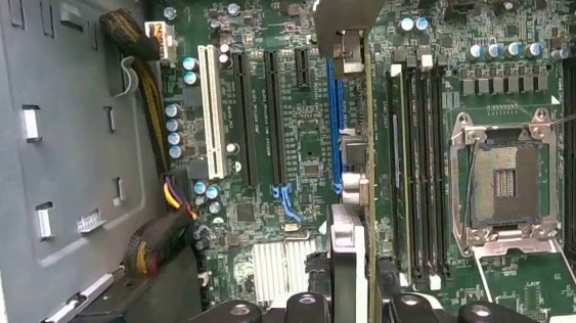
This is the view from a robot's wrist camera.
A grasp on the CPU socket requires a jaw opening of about 7.8 centimeters.
